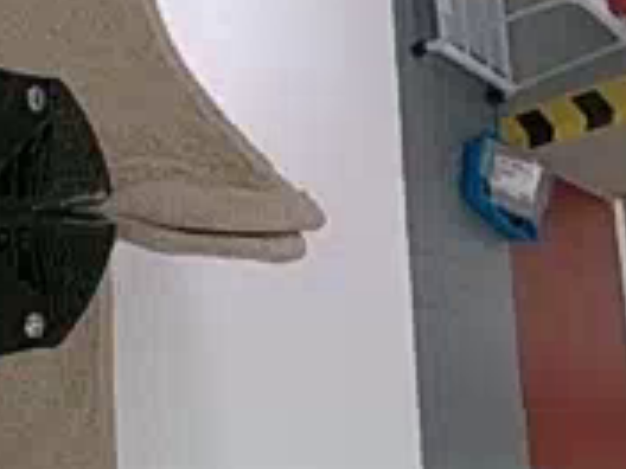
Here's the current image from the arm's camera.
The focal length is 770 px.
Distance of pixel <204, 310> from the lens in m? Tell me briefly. Somewhere near 0.38 meters.
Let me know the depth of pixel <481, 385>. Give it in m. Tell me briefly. Estimated at 2.04 meters.
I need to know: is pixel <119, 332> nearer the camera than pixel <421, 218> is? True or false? true
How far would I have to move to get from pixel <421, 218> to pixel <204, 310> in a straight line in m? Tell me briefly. Somewhere around 1.64 meters.
